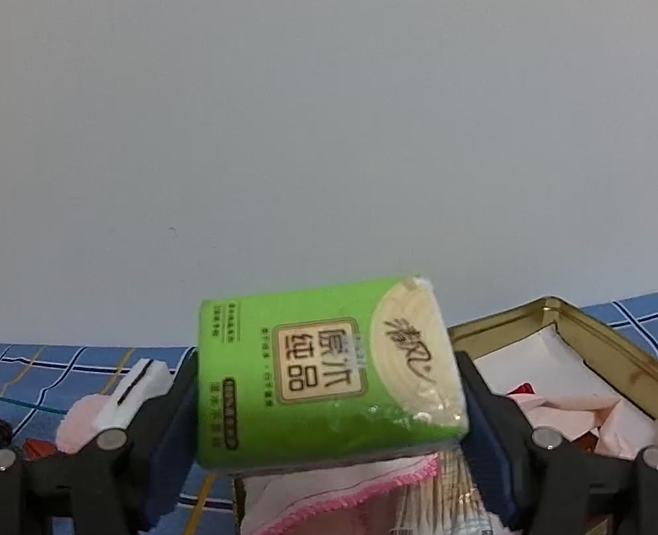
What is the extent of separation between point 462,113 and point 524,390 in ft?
0.741

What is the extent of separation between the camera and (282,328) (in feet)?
0.328

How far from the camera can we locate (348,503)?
0.156 meters

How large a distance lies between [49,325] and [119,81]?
0.332m

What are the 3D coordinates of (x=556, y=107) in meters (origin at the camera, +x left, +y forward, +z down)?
(-0.204, 0.301, -0.141)

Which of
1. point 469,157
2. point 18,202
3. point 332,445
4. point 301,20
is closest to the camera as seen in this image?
point 332,445

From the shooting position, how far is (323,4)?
0.286 metres

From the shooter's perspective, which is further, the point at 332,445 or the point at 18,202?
the point at 18,202

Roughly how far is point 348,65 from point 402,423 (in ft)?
0.984

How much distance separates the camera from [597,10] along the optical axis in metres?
0.255

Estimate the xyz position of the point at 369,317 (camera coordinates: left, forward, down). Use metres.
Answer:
(-0.010, 0.101, 0.012)

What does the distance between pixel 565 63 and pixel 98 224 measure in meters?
0.492

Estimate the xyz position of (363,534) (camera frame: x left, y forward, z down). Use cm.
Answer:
(-1.9, 17.9, 14.0)

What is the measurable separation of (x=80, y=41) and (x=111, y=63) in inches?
2.05

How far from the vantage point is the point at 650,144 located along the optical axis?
30.1 centimetres

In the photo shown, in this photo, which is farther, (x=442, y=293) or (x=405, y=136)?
(x=442, y=293)

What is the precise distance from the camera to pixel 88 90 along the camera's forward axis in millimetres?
327

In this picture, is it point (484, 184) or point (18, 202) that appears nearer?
point (484, 184)

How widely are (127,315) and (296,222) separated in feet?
0.764

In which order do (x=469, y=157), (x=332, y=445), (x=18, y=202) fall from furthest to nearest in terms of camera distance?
(x=18, y=202) → (x=469, y=157) → (x=332, y=445)

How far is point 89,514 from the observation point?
52mm

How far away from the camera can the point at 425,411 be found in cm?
8.6

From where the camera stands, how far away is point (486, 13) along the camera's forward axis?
275 mm
